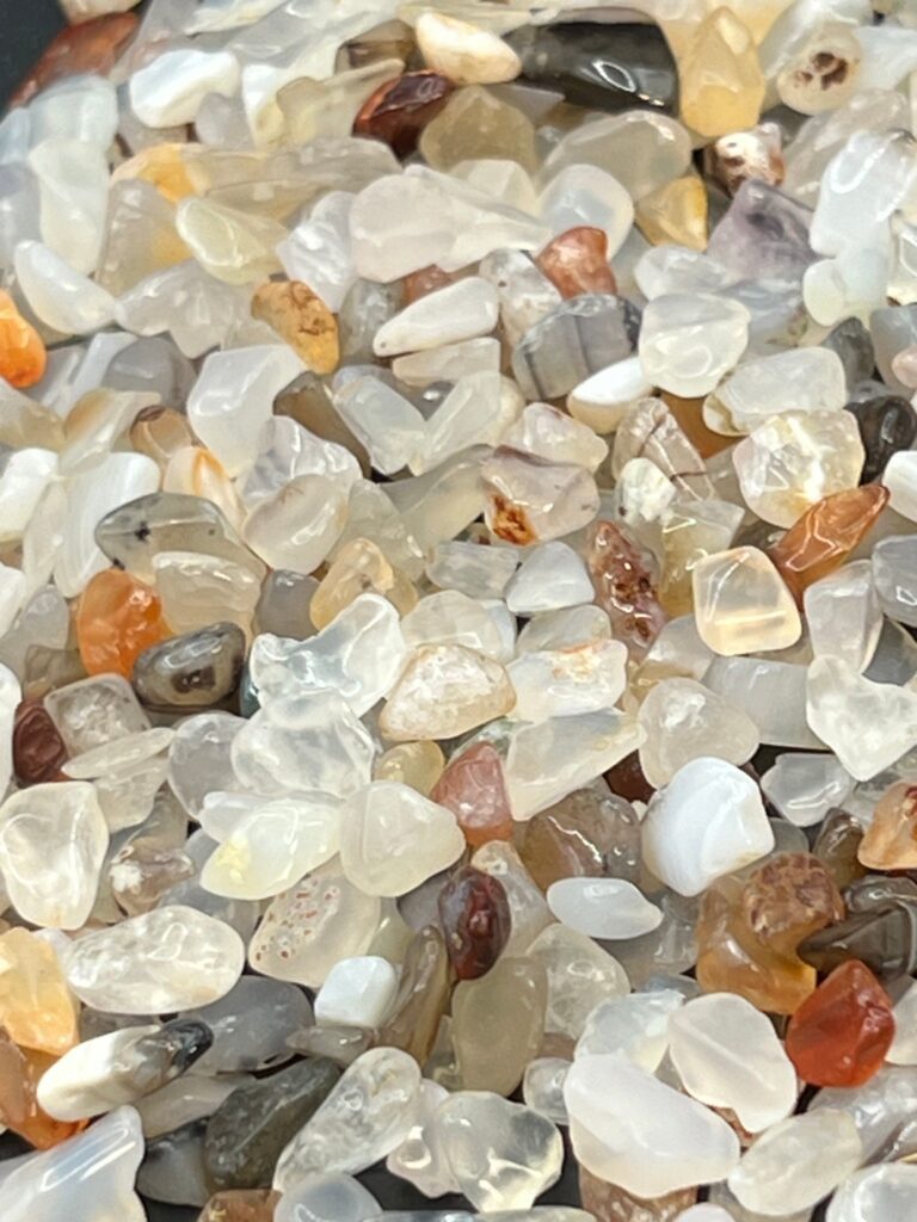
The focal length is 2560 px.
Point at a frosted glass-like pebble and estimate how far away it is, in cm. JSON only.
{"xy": [705, 825], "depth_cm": 15.4}
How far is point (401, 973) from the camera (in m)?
0.154
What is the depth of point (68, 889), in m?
0.158
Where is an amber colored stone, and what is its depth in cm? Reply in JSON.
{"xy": [419, 997], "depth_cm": 15.0}
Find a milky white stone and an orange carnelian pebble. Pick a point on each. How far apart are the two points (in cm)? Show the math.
Milky white stone: pixel (155, 962), depth ≈ 15.2 cm
Orange carnelian pebble: pixel (842, 1029), depth ≈ 14.4 cm
Difference across the image ≈ 4.0 cm
Depth difference = 15.2 − 14.4 = 0.8 cm
Total distance = √(difference across the image² + depth difference²) = √(4.0² + 0.8²) = 4.1 cm
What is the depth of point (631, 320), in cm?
18.5
